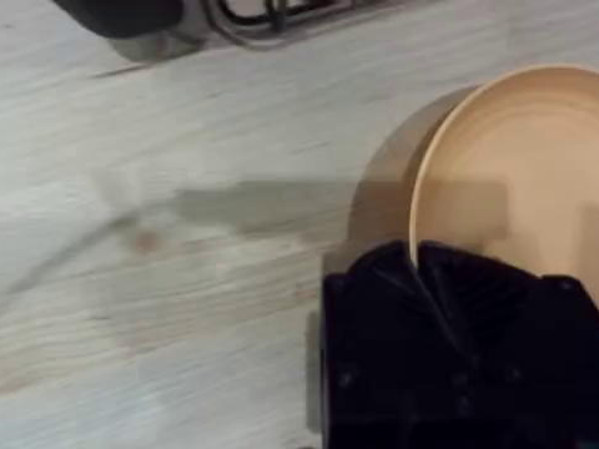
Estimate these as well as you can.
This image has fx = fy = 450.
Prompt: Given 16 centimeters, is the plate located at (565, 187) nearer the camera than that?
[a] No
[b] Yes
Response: [a]

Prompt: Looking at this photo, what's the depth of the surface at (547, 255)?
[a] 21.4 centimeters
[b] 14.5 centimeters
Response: [a]

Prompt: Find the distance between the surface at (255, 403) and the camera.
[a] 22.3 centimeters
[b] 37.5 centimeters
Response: [a]

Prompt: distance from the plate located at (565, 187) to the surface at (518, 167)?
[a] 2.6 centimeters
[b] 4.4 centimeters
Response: [a]

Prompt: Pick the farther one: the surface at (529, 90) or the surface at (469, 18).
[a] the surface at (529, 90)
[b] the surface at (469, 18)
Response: [b]

